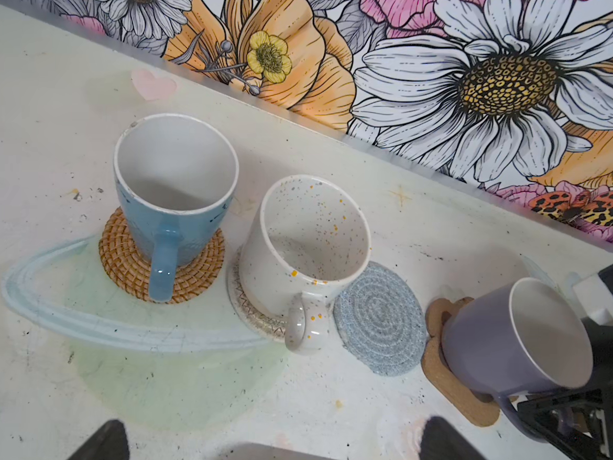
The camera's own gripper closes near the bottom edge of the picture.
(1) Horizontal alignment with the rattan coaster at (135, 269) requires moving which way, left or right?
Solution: left
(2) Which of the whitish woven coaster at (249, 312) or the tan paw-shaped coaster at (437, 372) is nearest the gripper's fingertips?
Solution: whitish woven coaster
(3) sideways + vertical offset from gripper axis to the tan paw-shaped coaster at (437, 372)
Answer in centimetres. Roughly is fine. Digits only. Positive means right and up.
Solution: [16, -18]
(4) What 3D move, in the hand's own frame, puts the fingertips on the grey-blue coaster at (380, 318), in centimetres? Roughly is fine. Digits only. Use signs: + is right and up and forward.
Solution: [11, -14, 22]
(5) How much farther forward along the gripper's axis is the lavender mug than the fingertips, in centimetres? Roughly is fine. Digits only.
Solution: 16
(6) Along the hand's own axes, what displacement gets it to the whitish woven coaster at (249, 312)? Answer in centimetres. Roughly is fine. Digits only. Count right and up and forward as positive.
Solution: [-2, -11, 19]
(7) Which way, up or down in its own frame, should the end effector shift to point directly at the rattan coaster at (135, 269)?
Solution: down
